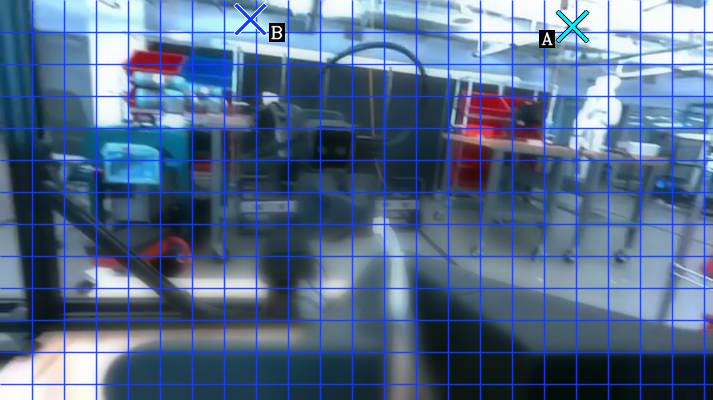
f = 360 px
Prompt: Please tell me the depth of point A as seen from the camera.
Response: Approximately 4.45 m

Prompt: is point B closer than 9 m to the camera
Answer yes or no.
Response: Yes

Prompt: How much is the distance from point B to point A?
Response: Approximately 4.06 m

